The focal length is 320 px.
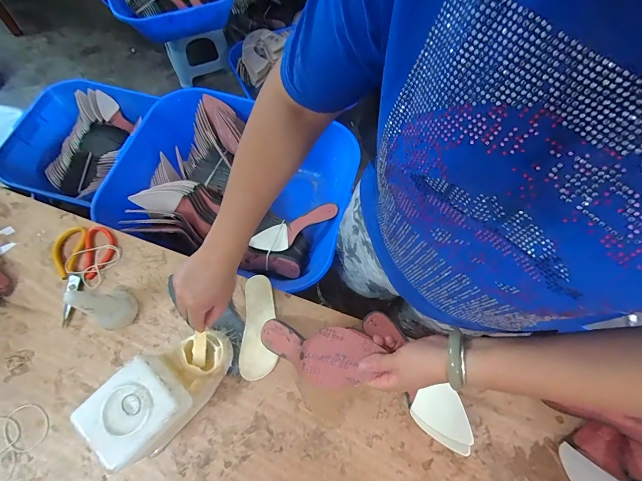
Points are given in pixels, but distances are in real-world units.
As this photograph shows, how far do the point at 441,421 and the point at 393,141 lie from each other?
17.88 inches

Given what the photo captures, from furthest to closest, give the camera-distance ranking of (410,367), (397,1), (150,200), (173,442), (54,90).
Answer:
(54,90), (150,200), (173,442), (410,367), (397,1)

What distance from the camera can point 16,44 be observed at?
1732mm

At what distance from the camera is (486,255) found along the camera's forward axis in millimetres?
249

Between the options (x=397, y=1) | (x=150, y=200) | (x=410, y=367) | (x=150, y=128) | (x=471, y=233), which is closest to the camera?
(x=397, y=1)

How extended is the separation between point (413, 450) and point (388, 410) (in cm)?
7.0

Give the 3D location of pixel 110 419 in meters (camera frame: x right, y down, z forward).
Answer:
(-0.283, 0.241, 0.431)

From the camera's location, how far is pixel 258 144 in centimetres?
40.6

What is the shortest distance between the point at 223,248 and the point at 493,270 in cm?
32.3

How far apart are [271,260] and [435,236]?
0.59 metres

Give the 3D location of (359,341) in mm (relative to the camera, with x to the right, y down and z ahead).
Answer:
(55, 145, 458)

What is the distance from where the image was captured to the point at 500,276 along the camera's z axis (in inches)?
9.92

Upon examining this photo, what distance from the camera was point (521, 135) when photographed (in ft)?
0.59

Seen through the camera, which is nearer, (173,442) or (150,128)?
(173,442)

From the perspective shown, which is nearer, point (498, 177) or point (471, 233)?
point (498, 177)

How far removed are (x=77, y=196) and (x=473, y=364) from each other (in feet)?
4.63

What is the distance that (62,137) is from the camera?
4.307 ft

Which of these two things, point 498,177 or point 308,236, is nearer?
point 498,177

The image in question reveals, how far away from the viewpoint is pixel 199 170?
0.91 meters

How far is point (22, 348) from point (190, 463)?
0.36 meters

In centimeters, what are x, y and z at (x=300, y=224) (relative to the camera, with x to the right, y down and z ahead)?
(-5.6, -4.3, 86.8)

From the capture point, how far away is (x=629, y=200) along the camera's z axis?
169mm

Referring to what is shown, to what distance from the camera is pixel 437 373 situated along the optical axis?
0.39 metres
